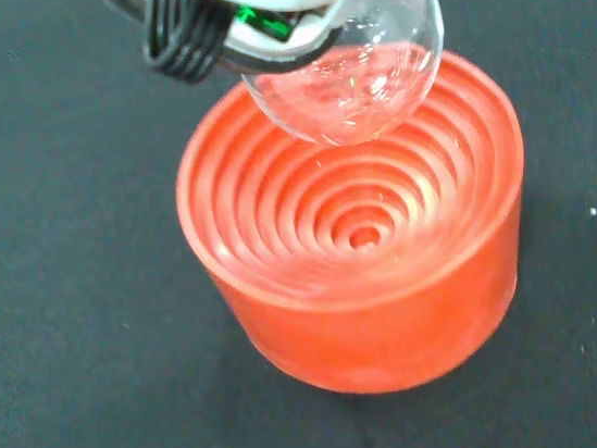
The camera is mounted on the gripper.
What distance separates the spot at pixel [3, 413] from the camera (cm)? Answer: 22 centimetres
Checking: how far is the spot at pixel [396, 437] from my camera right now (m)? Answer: 0.19 metres
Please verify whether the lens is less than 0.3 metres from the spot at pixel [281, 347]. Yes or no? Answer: yes
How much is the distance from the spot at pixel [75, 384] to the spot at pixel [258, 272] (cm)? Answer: 8 centimetres
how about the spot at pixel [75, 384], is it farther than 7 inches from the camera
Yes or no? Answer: yes
